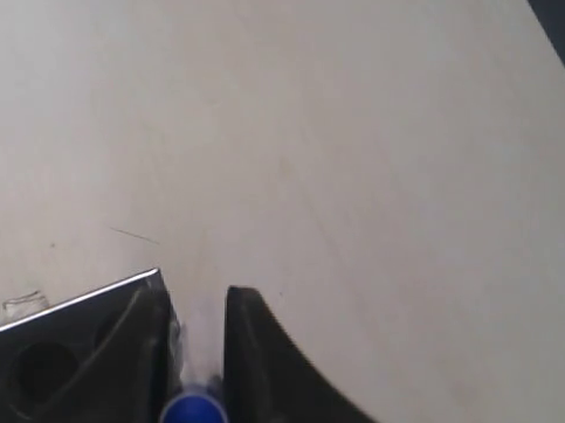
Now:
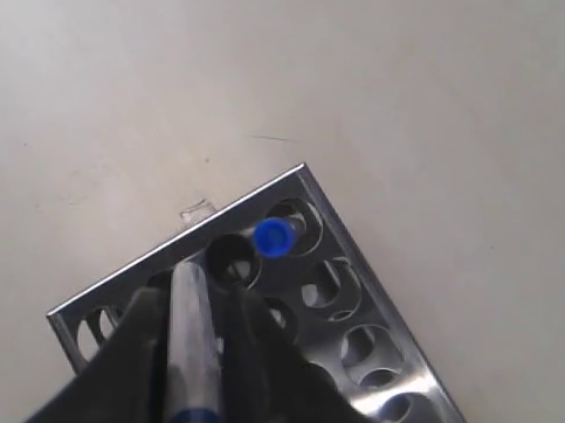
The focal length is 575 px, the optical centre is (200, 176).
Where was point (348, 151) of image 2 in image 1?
[207, 264]
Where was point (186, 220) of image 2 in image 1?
[9, 312]
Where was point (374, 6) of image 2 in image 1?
[257, 124]
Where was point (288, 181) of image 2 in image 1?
[135, 286]
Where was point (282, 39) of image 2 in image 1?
[161, 133]
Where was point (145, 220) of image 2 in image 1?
out of view
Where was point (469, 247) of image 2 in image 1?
hidden
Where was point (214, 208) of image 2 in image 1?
[47, 303]
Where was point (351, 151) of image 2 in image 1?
[210, 265]
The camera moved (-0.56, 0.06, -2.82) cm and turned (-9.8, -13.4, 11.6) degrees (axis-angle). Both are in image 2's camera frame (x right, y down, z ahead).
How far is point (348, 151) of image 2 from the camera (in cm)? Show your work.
Match in image 1: (207, 264)
Lens distortion: small
Without the rotation = (207, 264) rotated by (9.8, 13.4, -11.6) degrees = (351, 149)
Shift in x = 351 - 348 = 3 px, too small to triangulate
Depth ≈ 29.6 cm
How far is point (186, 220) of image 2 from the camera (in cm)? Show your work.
Match in image 1: (9, 312)
Lens distortion: small
Without the rotation = (9, 312) rotated by (9.8, 13.4, -11.6) degrees = (172, 228)
Shift in x = 172 - 186 = -14 px
Pixels from centre = 172 - 200 = -28 px
Depth = (focal length · move right - pixels from centre · move ahead) / shift = (575 · (-0.56) - (-28) · (-2.82)) / (-14) = (-322 - 78.96) / (-14) = -400.96 / (-14) = 28.6 cm
